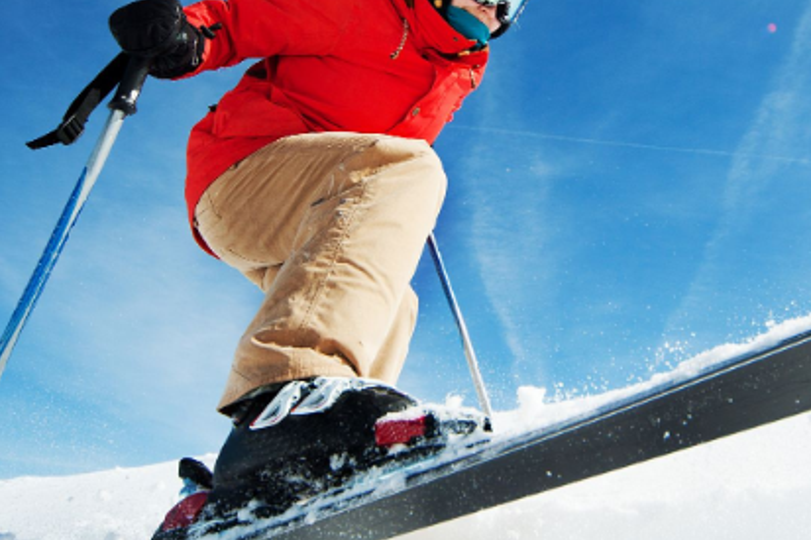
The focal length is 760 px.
Of the spot at <751, 409> and the ski pole at <8, 336>, nearest the camera position is the spot at <751, 409>.
The z-distance from the camera to the spot at <664, 417> is 82.0cm.
The picture puts the black glove at a depth of 130.6cm.
The range from the camera to the spot at <751, 383> is 79.8cm.
The scene depth at the spot at <383, 105> is 166.3cm.
